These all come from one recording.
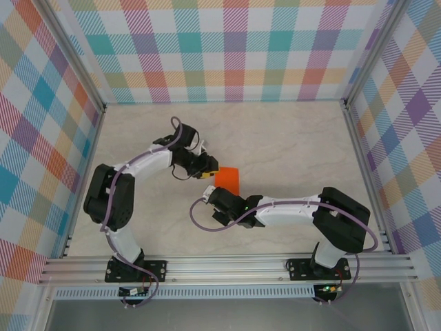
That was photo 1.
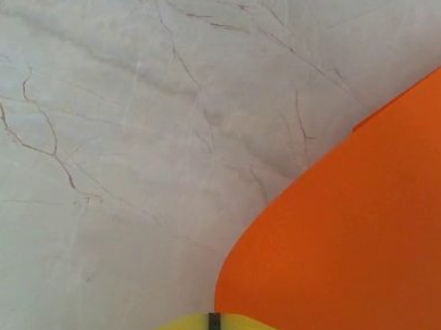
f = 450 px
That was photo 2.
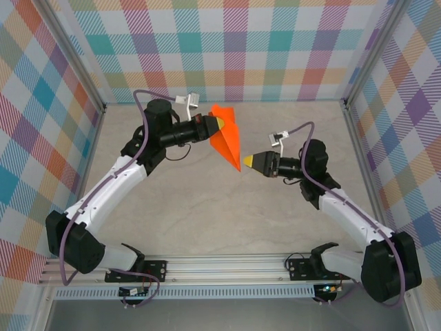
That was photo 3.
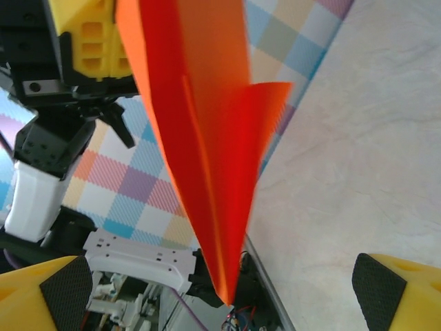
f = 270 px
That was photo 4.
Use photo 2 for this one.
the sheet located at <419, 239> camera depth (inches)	5
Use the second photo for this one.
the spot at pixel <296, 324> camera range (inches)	5
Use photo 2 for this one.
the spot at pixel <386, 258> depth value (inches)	5
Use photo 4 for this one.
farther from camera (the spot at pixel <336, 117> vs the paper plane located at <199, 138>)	spot at pixel <336, 117>
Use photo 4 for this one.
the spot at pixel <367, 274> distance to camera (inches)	3
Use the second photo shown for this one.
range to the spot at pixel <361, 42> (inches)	6
